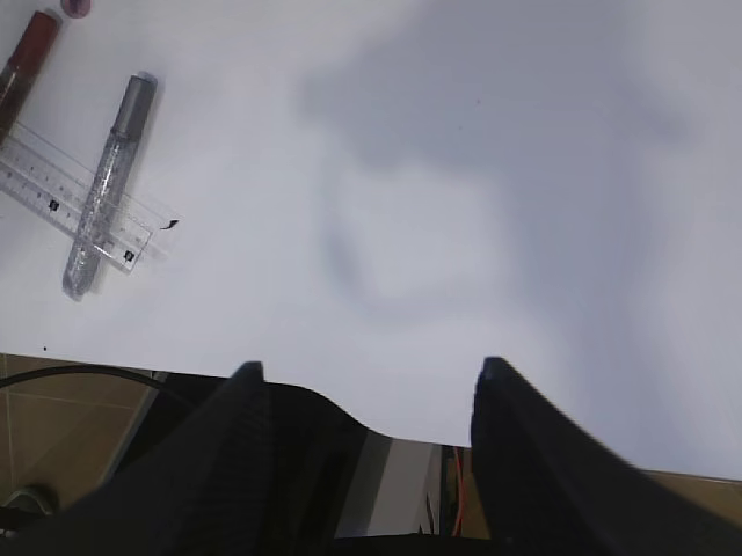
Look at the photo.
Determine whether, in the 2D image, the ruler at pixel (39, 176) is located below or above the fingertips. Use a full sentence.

In the 2D image, the ruler at pixel (39, 176) is above the fingertips.

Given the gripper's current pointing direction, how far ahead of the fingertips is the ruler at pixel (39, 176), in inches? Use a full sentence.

The remaining forward travel before the fingers are even with the ruler at pixel (39, 176) is 8.3 in.

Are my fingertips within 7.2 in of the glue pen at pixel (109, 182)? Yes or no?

No

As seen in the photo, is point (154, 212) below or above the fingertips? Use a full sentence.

In the photo, point (154, 212) is above the fingertips.

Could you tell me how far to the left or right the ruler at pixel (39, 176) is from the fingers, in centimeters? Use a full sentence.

With respect to the gripper tips, the lateral displacement of the ruler at pixel (39, 176) is 17.7 cm left.

